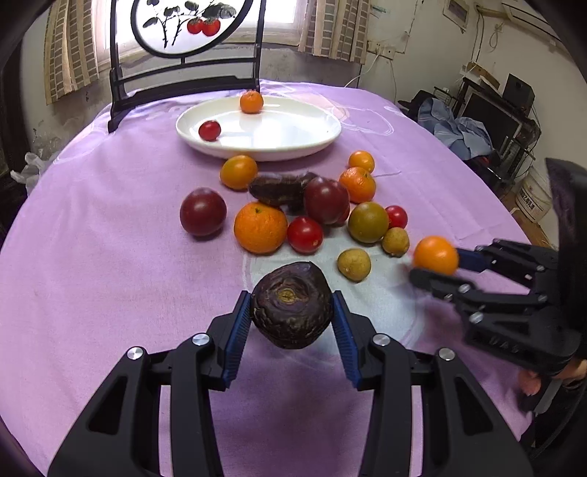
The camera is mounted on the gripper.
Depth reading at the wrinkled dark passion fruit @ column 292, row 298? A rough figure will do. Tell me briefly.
The depth is 11 cm.

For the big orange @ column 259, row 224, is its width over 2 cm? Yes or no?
yes

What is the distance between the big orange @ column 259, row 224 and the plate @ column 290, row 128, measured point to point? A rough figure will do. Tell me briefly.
Looks like 25 cm.

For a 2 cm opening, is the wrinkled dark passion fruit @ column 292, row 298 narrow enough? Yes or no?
no

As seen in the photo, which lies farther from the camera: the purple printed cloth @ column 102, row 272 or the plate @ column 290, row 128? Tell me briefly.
It's the plate.

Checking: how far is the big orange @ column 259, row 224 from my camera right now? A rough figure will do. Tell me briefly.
The depth is 17 cm.

